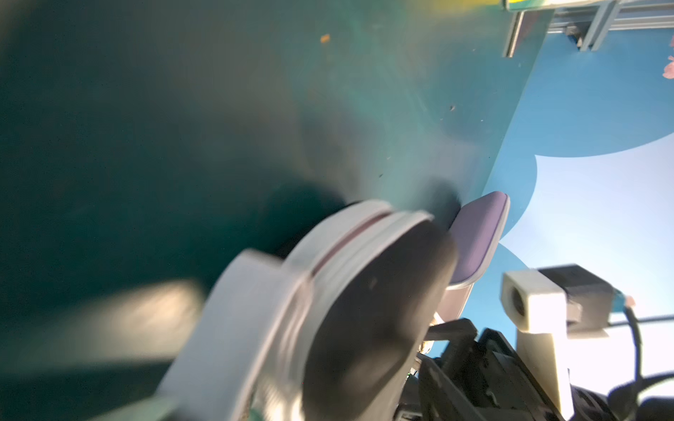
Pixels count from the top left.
Question: Depth order question: does the blue wall near (x=588, y=108) come after the spot at (x=227, y=239) going away from the camera? Answer absent if you can't see it.
Answer: yes

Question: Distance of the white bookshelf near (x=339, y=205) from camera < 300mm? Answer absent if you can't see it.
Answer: absent

Question: Are the camera and the spot at (x=604, y=324) separated by more than 310mm?
Answer: no

Question: Where in the image can you see the lavender case? Answer absent if you can't see it.
Answer: (x=477, y=234)

Question: Is the spot at (x=518, y=241) farther from the camera than the spot at (x=484, y=44), or is it the other way around? Answer in a sentence.
Answer: I'd go with the spot at (x=518, y=241).

